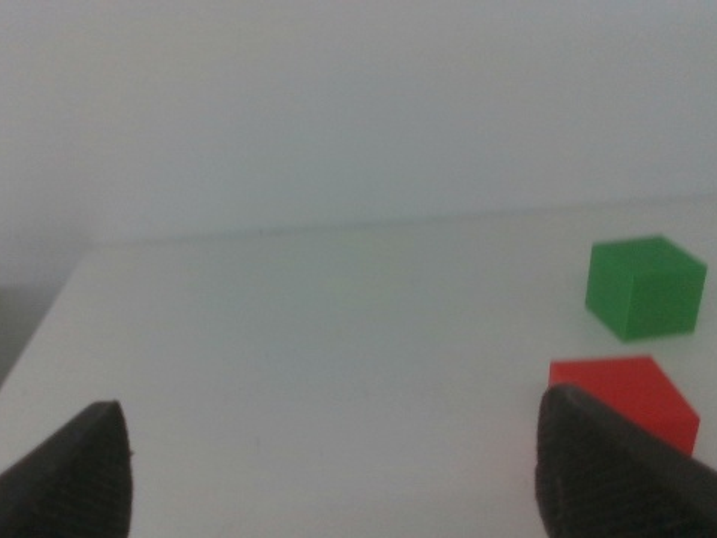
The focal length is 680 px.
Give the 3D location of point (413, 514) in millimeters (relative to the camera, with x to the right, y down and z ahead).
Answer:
(27, 122, 340)

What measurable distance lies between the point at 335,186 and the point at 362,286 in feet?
0.45

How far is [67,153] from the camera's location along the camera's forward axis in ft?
2.04

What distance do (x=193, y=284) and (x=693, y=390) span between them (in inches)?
15.26

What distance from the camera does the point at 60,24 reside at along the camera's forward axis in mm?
576

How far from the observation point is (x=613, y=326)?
0.48 m

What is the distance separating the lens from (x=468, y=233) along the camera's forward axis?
653 mm

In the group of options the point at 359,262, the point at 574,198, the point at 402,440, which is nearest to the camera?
the point at 402,440

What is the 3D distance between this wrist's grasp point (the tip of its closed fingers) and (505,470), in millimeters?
268

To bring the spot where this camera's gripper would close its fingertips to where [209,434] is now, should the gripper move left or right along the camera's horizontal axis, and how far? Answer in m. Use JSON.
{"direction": "left", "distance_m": 0.087}

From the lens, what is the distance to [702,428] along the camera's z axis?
1.264 feet

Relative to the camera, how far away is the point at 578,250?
1.996 ft

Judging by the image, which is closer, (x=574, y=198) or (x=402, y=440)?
(x=402, y=440)

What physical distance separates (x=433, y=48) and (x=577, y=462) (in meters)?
0.56

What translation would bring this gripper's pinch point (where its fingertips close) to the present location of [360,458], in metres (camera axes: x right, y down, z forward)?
(0.004, 0.074, 0.259)

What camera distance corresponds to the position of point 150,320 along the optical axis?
1.750 feet

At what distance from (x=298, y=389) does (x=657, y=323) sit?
9.69 inches

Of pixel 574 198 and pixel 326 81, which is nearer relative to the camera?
pixel 326 81

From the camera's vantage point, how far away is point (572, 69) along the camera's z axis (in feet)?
2.10

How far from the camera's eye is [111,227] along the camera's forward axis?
65.9 cm

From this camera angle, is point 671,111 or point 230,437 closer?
point 230,437

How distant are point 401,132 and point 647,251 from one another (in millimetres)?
256

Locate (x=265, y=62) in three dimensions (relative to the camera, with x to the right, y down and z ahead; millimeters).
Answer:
(-84, -187, 608)

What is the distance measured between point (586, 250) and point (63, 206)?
19.26 inches

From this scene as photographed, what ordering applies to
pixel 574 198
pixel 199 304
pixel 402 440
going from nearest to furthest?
pixel 402 440 < pixel 199 304 < pixel 574 198

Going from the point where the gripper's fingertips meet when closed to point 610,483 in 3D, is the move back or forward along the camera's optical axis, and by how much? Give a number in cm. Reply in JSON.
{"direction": "back", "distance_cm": 2.3}

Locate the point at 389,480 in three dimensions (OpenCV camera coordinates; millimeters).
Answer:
(16, 113, 362)
